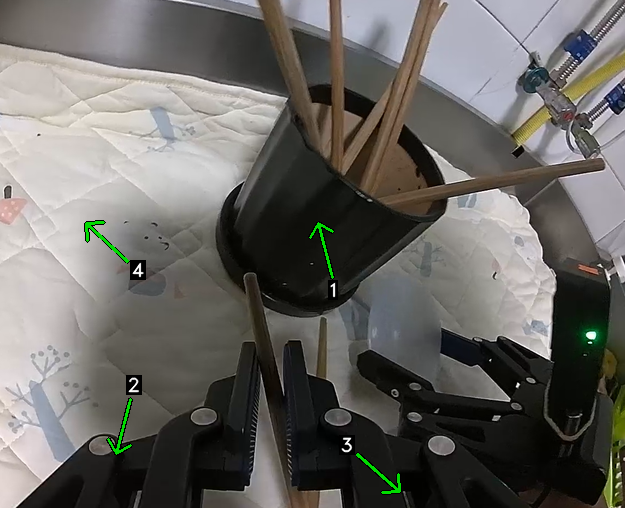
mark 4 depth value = 18 centimeters
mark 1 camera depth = 16 centimeters
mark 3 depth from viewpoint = 5 centimeters
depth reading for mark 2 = 6 centimeters
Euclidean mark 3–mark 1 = 12 centimeters
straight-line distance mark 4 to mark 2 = 17 centimeters
